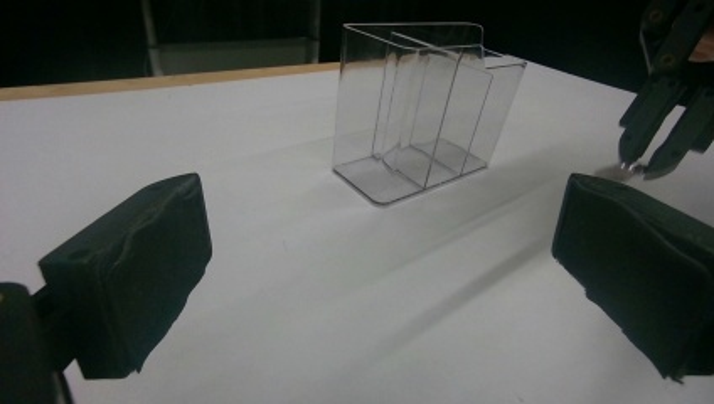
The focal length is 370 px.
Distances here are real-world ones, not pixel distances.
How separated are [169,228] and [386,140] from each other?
0.567 feet

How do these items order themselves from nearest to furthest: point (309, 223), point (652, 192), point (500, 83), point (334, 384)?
point (334, 384) → point (309, 223) → point (500, 83) → point (652, 192)

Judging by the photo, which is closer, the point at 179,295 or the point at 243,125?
the point at 179,295

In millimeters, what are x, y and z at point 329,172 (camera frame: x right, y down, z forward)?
(-21, -23, 277)

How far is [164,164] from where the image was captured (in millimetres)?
260

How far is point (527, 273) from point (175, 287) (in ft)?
0.635

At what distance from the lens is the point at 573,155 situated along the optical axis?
0.353 metres

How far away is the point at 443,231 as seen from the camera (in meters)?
0.233

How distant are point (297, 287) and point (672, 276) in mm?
150

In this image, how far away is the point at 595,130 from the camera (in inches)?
16.48

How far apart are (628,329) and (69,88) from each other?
51.0 cm

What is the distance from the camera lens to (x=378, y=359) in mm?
155

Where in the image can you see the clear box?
(421, 108)

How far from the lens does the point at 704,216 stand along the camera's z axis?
11.27 inches

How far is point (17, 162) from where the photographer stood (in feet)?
0.787

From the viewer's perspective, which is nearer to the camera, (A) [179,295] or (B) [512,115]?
(A) [179,295]

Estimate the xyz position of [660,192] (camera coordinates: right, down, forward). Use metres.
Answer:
(0.262, -0.008, 0.313)

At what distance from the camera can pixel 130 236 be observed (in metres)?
0.061
